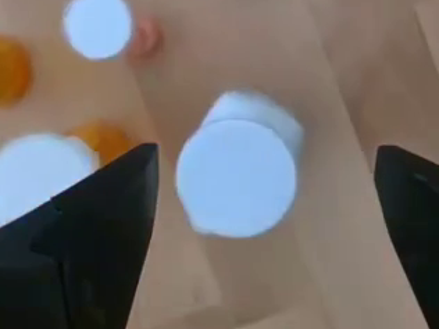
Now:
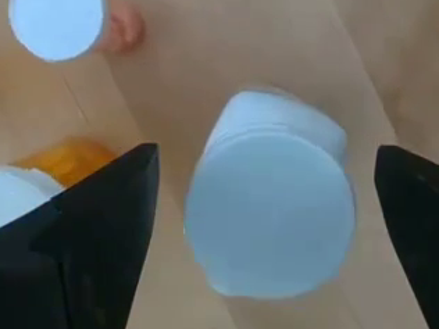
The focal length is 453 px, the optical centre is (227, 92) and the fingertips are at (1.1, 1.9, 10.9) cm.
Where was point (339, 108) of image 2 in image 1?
[310, 110]
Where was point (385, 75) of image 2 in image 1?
[351, 85]
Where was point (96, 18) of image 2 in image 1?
[126, 32]
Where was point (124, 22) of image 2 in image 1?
[146, 33]
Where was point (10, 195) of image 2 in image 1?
[55, 156]
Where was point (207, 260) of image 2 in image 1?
[192, 205]
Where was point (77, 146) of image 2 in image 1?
[101, 126]
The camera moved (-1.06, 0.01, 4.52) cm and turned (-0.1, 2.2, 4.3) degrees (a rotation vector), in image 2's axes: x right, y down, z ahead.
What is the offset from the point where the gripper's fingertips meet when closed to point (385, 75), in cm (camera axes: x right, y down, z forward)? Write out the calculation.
Same point in image 1: (351, 85)
Lens distortion: small
With the camera's turn undone = (351, 85) rotated by (0.1, -2.2, -4.3) degrees = (332, 76)
Parallax in x = 332 - 385 = -53 px
Pixels from centre = 332 - 227 = 105 px
Depth = (focal length · move right - pixels from centre · move ahead) / parallax = (453 · (-1.06) - 105 · 4.52) / (-53) = (-480.18 - 474.6) / (-53) = -954.78 / (-53) = 18.0 cm
Right of the camera = (x - centre x) · depth / focal length = (385 - 227) · 18.0 / 453 = 6.3 cm
Down from the camera = (y - centre y) · depth / focal length = (75 - 92) · 18.0 / 453 = -0.7 cm
Offset = (right, down, depth) - fingertips = (6.3, -0.7, 18.0) - (1.1, 1.9, 10.9) = (5.2, -2.6, 7.1) cm
Is that point where the fingertips would close? no
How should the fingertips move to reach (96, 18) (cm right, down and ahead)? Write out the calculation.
Same point in image 1: (126, 32)
Lens distortion: small
With the camera's turn undone = (126, 32) rotated by (0.1, -2.2, -4.3) degrees = (103, 39)
Parallax in y = 39 - 18 = 21 px
Pixels from centre = 39 - 92 = -53 px
Depth = (focal length · move down - pixels from centre · move ahead) / parallax = (453 · 0.01 - (-53) · 4.52) / 21 = (4.53 - (-239.56)) / 21 = 244.09 / 21 = 11.6 cm
Right of the camera = (x - centre x) · depth / focal length = (96 - 227) · 11.6 / 453 = -3.4 cm
Down from the camera = (y - centre y) · depth / focal length = (18 - 92) · 11.6 / 453 = -1.9 cm
Offset = (right, down, depth) - fingertips = (-3.4, -1.9, 11.6) - (1.1, 1.9, 10.9) = (-4.5, -3.8, 0.7) cm
Is that point where the fingertips would close? no
